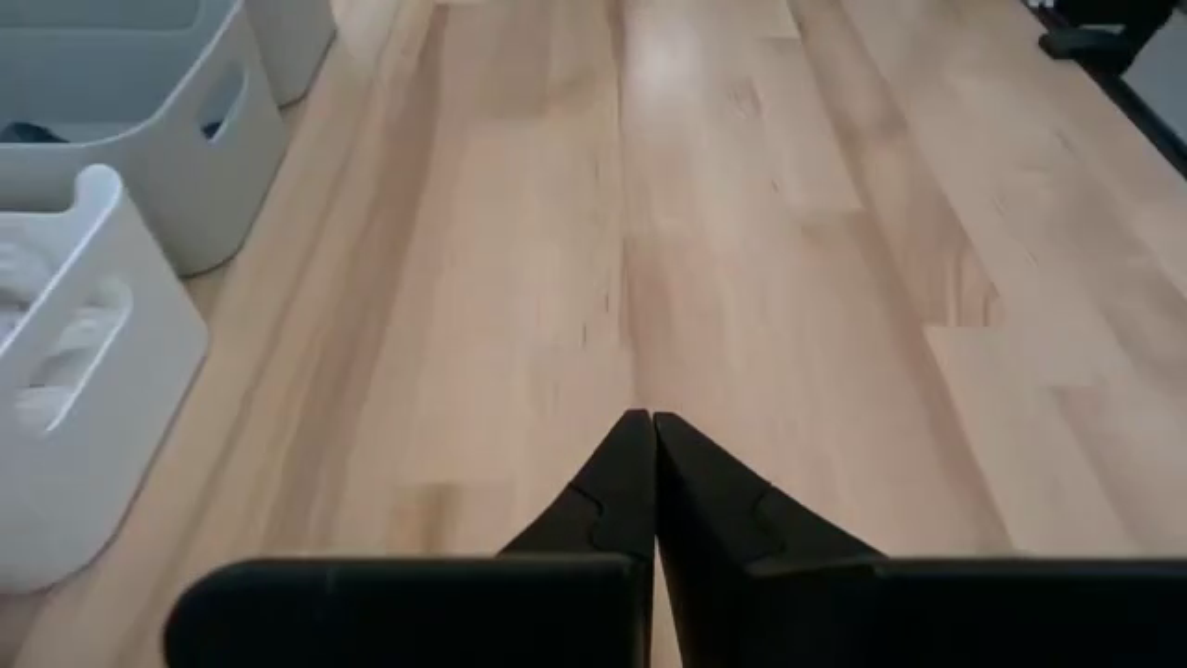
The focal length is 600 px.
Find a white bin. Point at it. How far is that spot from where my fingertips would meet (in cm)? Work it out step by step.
Where the fingertips would meet: pixel (654, 444), depth ≈ 11.0 cm
White bin: pixel (76, 461), depth ≈ 19.6 cm
Ahead = object depth - fingertip depth = 19.6 - 11.0 = 8.6 cm
Right of the fingertips ≈ -18.2 cm
Down from the fingertips ≈ 2.1 cm
Distance = √(ahead² + right² + down²) = √(8.6² + (-18.2)² + 2.1²) = 20.2 cm
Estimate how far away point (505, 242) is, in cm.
31.0
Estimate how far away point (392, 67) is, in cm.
40.6
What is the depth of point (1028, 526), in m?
0.226
